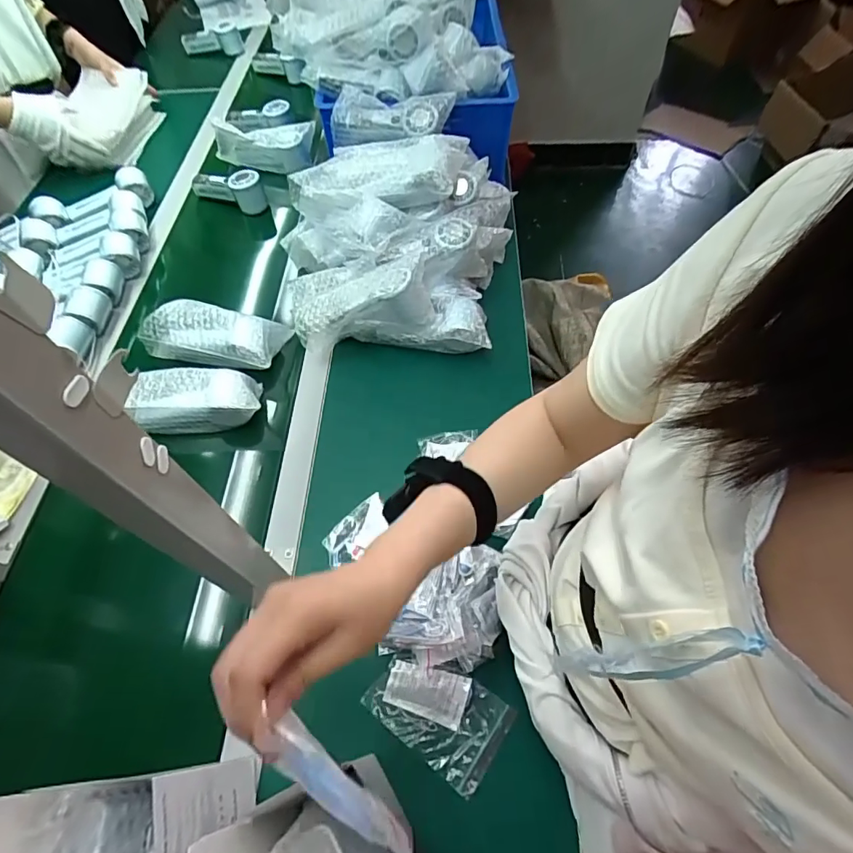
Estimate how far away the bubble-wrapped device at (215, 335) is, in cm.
72.4
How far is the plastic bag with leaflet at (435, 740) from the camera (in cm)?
48.2
